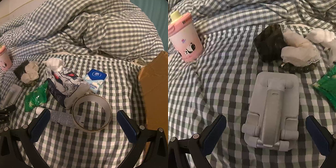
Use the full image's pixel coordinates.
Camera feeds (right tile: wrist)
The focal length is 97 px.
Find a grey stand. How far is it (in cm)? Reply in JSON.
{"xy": [274, 106], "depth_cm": 10.5}
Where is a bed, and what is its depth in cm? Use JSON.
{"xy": [199, 91], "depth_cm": 14.5}
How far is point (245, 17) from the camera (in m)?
0.223
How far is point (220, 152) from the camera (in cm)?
9.7
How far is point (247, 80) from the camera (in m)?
0.150
